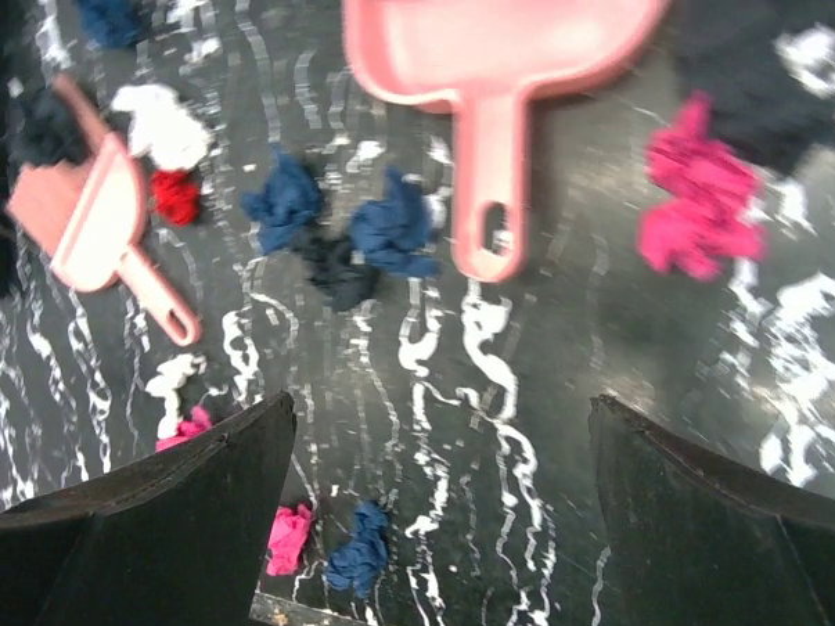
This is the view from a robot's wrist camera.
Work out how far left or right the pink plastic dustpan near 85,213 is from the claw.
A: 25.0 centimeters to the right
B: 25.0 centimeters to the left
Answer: B: 25.0 centimeters to the left
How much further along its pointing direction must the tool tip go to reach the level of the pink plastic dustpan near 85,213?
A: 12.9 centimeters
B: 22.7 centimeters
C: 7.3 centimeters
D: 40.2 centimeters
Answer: B: 22.7 centimeters
